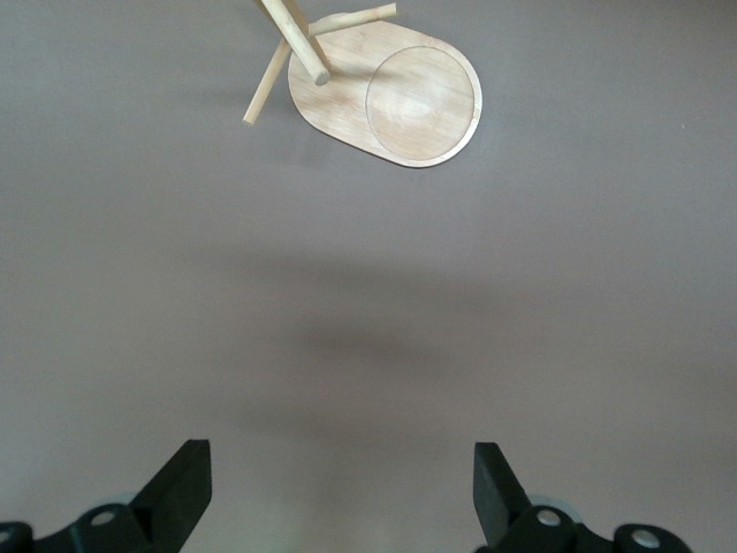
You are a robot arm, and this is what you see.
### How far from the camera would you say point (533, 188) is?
506 mm or so.

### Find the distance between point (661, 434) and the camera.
That's 564 mm.

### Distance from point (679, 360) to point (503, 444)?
About 238 mm apart.

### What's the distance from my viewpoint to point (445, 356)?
About 557 mm.

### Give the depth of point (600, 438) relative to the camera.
Its depth is about 570 mm.

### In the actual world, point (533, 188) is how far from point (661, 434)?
About 358 mm.

